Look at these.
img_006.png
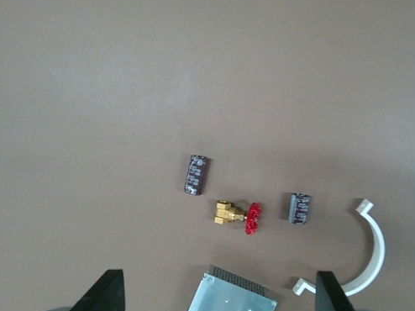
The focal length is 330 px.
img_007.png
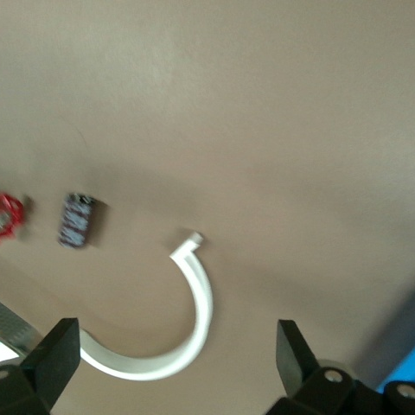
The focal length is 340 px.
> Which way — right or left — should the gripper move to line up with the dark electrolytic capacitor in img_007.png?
Left.
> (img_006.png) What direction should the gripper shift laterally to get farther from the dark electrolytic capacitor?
Left.
